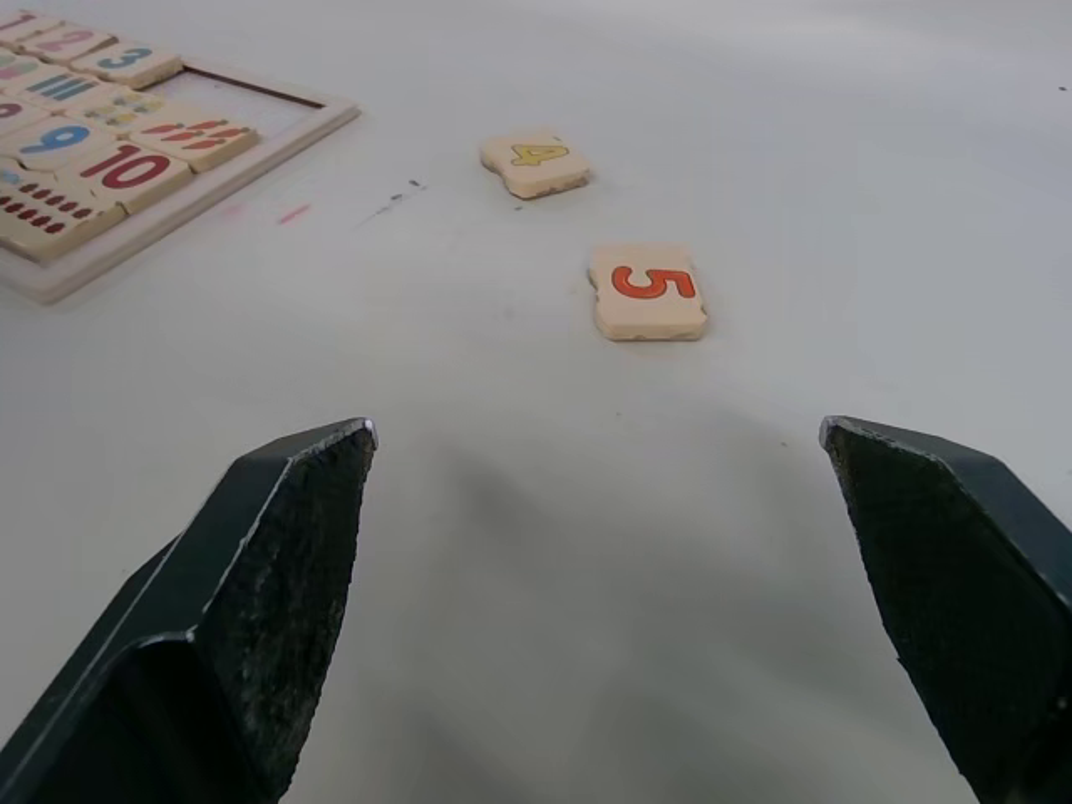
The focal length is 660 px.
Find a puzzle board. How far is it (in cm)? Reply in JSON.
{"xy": [136, 134], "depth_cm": 22.6}
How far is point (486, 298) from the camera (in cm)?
17.3
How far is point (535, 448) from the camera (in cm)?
14.0
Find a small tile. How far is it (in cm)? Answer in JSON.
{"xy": [649, 300], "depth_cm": 16.8}
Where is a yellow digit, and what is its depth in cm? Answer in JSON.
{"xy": [530, 154], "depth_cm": 22.0}
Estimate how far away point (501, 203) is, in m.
0.203
